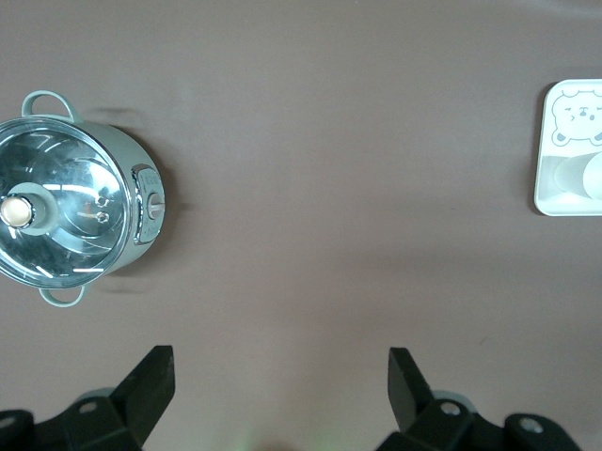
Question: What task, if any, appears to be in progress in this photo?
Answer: Unclear; nothing is being handled.

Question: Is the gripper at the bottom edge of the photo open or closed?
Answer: It is open.

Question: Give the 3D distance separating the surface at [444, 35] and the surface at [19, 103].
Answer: About 711 mm.

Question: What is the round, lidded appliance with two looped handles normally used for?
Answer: It is normally used for heating or cooking food.

